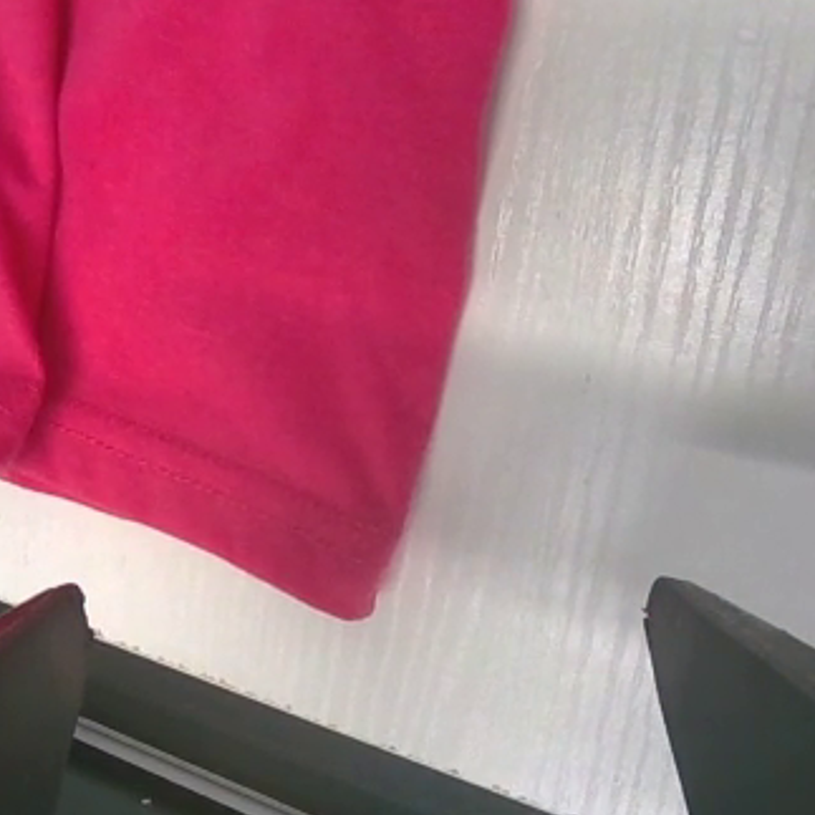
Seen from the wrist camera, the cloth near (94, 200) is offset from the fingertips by 5.9 cm to the left.
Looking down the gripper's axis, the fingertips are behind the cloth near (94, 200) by 9.9 cm.
